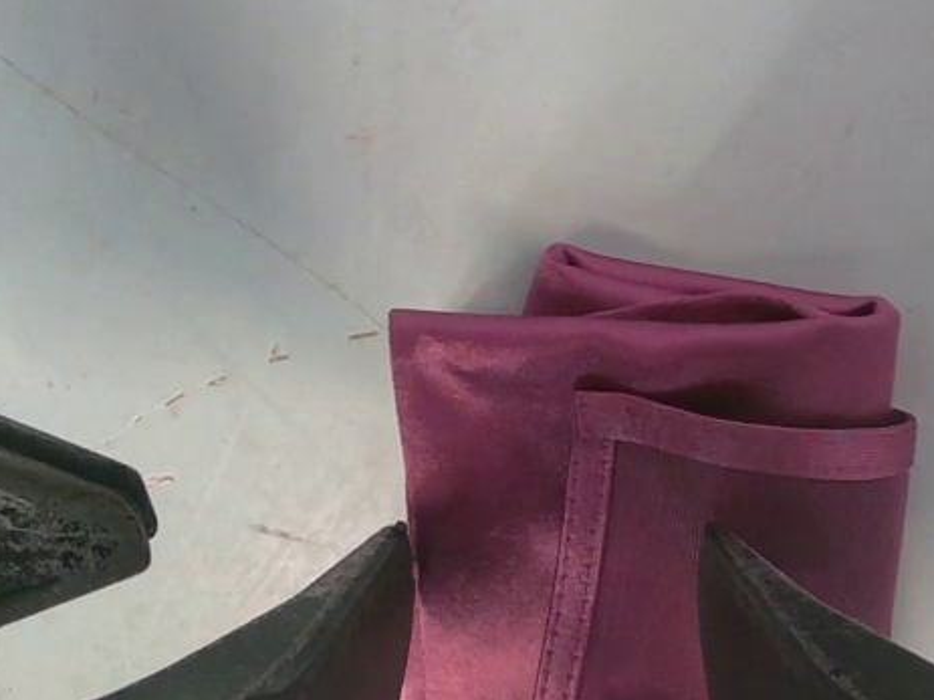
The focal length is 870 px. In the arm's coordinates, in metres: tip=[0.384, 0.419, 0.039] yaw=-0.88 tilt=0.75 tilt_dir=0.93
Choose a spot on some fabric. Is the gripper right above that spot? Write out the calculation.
Fabric: pixel (640, 414)
Spot straight below the gripper: (555, 541)
Offset right in the image ≈ 0.015 m
Offset up in the image ≈ 0.023 m
Image right, in the arm's axes = (cos(yaw), sin(yaw)) = (cos(-0.88), sin(-0.88)) = (0.637, -0.771)
Image up, in the arm's axes = (-sin(yaw), cos(yaw)) = (0.771, 0.637)
Move = offset right × image right + offset up × image up = 0.015 × (0.637, -0.771) + 0.023 × (0.771, 0.637) = (0.027, 0.003) m
Goal = tip + move = (0.384, 0.419) + (0.027, 0.003) = (0.411, 0.422) m
Length of the move = √(0.027² + 0.003²) = 0.027 m
Lined up (within 0.02 m)? 0.027 ≥ 0.02, so no
